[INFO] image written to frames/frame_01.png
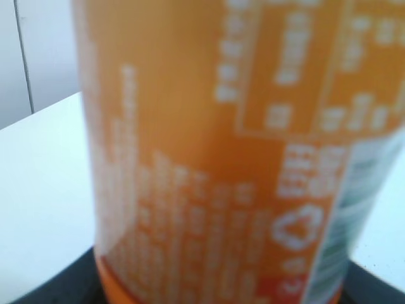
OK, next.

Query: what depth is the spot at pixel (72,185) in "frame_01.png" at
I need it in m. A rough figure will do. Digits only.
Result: 0.24
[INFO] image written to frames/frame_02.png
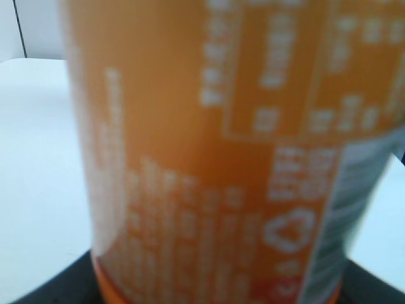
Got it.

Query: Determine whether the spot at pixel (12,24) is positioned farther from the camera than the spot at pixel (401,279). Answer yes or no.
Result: yes
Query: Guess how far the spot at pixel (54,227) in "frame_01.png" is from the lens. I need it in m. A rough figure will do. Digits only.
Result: 0.20
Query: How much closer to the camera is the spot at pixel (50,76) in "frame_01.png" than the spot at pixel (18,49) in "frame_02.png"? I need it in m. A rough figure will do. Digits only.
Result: 0.19
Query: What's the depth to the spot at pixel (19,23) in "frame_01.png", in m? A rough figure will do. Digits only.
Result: 0.37
